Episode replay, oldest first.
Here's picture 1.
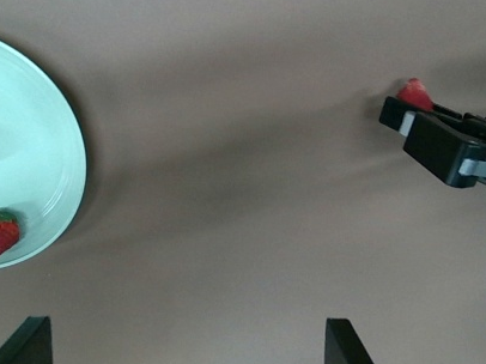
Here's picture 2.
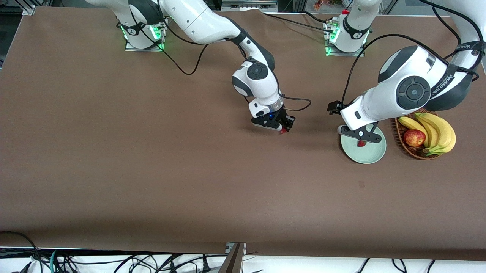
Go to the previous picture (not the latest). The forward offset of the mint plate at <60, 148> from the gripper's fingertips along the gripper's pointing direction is 21 cm.
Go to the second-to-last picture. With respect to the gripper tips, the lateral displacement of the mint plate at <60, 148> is 12 cm left.
